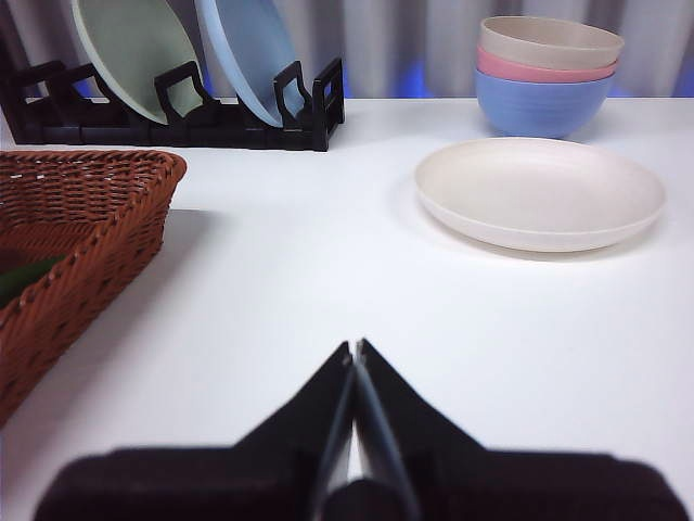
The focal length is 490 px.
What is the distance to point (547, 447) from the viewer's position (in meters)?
0.230

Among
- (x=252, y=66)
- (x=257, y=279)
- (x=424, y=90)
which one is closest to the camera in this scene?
(x=257, y=279)

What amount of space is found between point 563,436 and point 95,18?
1.959ft

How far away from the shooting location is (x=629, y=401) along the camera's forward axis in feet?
0.821

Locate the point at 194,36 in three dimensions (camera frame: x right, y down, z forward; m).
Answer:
(-0.235, -0.326, 0.719)

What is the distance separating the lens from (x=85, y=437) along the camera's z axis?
0.799 feet

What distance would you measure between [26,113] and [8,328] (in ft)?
1.702

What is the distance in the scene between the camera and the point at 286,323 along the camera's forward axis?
12.26 inches

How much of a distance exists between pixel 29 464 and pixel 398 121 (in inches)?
22.08

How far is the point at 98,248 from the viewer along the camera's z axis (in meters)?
0.274

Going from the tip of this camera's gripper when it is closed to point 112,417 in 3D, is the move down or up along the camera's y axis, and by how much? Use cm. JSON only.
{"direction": "down", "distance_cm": 5.2}

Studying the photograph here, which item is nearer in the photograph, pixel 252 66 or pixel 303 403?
pixel 303 403

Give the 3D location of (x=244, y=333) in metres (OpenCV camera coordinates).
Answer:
(-0.069, 0.046, 0.304)

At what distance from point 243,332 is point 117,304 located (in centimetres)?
9.7

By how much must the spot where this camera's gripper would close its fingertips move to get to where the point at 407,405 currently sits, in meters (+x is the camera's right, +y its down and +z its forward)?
(0.009, -0.002, -0.029)

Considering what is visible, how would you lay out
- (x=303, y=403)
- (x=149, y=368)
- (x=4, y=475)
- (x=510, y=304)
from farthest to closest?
(x=510, y=304) → (x=149, y=368) → (x=4, y=475) → (x=303, y=403)

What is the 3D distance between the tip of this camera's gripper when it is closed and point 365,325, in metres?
0.185

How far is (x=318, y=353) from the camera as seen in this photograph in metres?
0.288

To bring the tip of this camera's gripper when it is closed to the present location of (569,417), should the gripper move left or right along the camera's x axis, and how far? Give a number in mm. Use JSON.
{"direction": "right", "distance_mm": 105}

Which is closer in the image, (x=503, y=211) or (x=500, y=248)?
(x=500, y=248)

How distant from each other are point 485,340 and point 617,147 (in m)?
0.377

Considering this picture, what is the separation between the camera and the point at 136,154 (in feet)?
1.266

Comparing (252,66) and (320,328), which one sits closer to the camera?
(320,328)

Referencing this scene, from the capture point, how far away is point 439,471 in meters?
0.056

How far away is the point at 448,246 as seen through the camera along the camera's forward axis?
0.383m

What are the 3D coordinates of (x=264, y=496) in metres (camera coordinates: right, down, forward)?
(-0.010, 0.026, 0.053)

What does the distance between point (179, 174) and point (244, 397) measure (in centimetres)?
18.8
